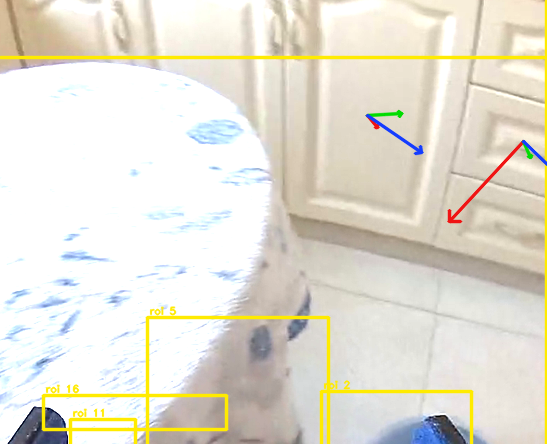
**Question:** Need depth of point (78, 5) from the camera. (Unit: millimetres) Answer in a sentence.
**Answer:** Point (78, 5) sits about 1091 mm away.

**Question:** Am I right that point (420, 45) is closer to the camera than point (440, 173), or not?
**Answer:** Yep.

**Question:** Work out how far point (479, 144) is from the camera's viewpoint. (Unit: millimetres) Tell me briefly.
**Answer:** Maybe 1003 mm.

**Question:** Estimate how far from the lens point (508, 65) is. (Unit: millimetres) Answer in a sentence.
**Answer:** It's 874 mm away.

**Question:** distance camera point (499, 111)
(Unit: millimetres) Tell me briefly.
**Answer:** 941 mm, roughly.

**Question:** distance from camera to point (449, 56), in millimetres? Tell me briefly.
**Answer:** About 911 mm from the camera.

